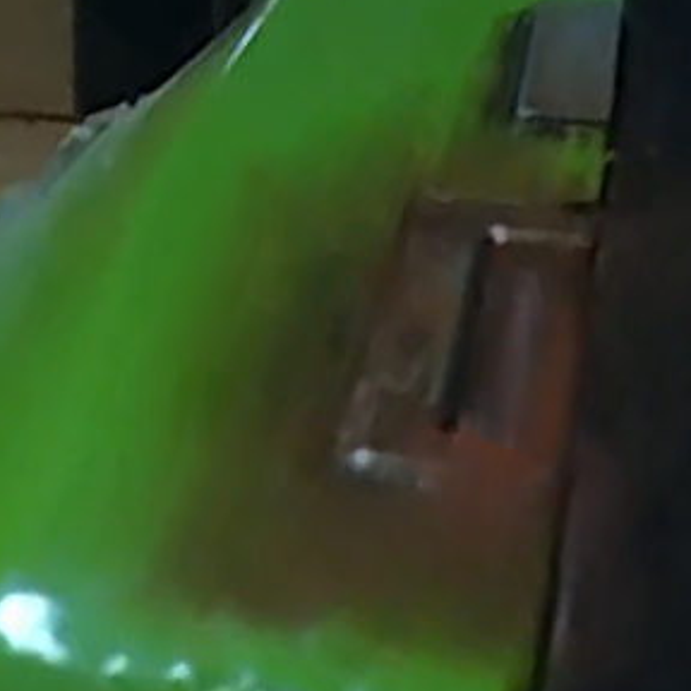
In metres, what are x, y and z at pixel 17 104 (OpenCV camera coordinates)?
(-0.190, -0.140, 0.863)

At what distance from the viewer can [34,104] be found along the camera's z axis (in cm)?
85.9

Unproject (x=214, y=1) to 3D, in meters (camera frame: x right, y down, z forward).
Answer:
(-0.071, -0.186, 0.808)

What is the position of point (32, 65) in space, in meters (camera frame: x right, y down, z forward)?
(-0.178, -0.159, 0.847)

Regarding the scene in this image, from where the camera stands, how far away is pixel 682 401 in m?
0.896

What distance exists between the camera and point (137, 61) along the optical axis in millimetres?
827

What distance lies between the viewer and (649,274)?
32.67 inches

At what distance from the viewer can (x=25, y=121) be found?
858 mm

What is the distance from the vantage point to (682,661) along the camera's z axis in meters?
1.002

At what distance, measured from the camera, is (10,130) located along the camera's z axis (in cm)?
85.7

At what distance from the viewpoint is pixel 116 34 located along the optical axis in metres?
0.822

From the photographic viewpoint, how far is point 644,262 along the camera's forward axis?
2.729ft
